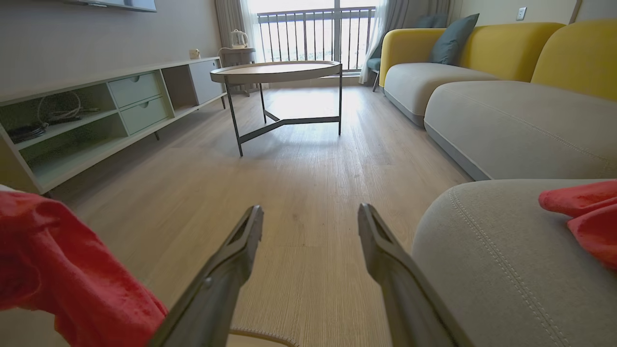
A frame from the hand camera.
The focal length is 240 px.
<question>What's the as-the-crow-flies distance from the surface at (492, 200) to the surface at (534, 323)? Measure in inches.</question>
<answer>About 7.1 inches.</answer>
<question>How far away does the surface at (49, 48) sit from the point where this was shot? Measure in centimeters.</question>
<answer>About 106.3 centimeters.</answer>
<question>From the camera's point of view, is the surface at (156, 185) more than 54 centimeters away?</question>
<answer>Yes.</answer>
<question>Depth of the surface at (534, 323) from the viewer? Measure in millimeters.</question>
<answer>About 218 millimeters.</answer>
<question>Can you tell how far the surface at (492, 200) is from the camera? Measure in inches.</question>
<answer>About 13.9 inches.</answer>
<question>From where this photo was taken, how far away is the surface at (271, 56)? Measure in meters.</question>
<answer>About 3.215 meters.</answer>
